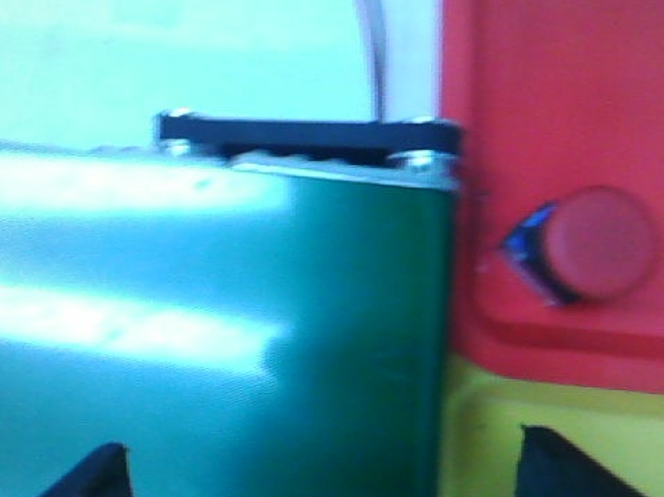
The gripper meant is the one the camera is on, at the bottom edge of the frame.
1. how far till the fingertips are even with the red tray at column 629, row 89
0.230 meters
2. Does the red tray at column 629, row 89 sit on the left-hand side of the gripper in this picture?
no
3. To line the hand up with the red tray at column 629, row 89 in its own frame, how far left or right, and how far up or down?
right by 0.137 meters and up by 0.051 meters
